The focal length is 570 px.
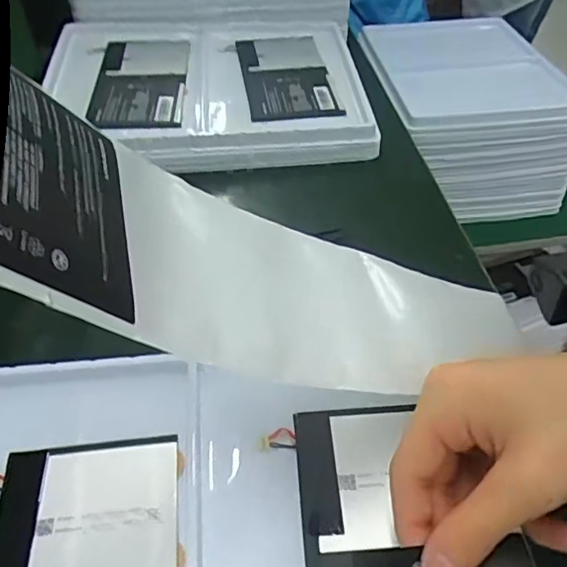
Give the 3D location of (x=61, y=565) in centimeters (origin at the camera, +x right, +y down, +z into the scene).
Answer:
(-10.6, 13.5, 27.3)

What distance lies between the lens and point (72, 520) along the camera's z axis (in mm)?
289

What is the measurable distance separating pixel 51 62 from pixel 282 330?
54.1 centimetres

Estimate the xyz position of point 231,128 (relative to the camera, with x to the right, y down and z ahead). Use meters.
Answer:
(-0.047, -0.141, 0.522)

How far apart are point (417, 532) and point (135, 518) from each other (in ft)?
0.462

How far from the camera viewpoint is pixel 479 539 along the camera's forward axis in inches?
9.13

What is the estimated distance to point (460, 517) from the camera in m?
0.236

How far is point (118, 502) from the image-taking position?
0.968ft

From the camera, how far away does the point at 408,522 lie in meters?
0.248

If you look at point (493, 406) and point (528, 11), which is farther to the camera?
point (528, 11)

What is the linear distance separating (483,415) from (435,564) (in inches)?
2.52

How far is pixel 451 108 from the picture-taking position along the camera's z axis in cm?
88.4

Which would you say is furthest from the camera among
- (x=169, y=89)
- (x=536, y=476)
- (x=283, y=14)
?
(x=283, y=14)

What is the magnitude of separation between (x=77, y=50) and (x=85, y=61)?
0.85 inches

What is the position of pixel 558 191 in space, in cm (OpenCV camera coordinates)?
(38.5, -12.9, 80.0)

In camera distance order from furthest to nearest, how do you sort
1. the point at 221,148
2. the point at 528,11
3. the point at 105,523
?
the point at 528,11 > the point at 221,148 > the point at 105,523

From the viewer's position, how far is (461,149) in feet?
2.388

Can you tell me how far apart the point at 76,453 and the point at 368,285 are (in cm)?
18.6

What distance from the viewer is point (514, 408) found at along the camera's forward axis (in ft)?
0.770

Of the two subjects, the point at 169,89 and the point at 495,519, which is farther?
the point at 169,89

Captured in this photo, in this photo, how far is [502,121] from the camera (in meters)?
0.702

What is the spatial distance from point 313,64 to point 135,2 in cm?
22.7

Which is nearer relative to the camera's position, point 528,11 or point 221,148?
point 221,148
